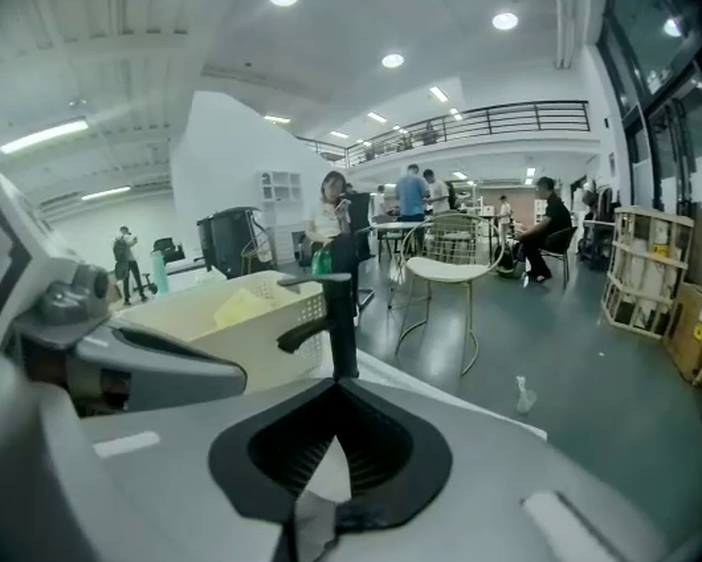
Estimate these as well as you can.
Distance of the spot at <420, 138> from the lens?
5052mm from the camera.
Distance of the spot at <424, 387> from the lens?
267mm from the camera.
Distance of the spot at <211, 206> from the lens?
2735mm from the camera.
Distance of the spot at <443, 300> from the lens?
1691mm from the camera.
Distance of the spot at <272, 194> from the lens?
3618mm from the camera.
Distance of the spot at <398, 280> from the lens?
2301mm from the camera.
